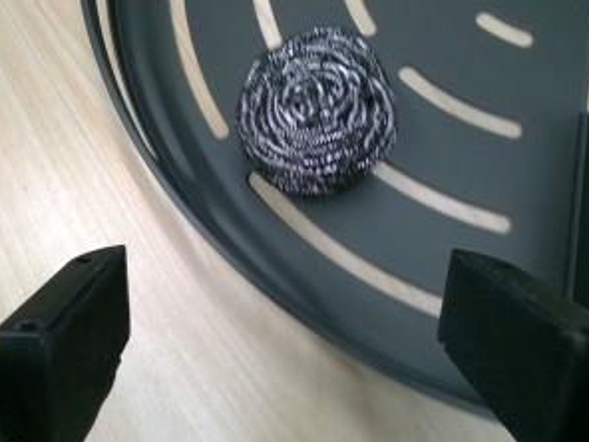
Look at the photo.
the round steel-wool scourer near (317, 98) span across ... 5.6 cm
